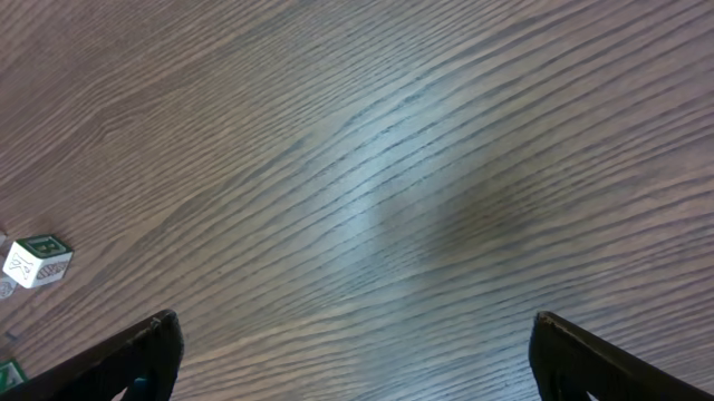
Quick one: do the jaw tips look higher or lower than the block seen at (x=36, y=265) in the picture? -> lower
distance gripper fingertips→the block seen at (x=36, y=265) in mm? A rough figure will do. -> roughly 325 mm
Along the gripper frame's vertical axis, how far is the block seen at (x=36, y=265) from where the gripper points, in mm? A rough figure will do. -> down 99 mm
